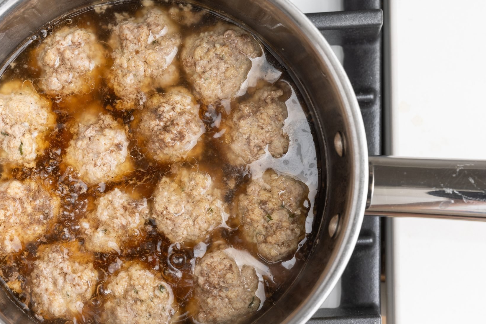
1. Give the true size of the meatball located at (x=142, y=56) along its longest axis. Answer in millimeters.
42 mm or so.
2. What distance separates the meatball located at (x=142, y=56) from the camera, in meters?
Close to 0.254 m.
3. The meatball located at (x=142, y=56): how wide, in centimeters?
2.9 cm wide.
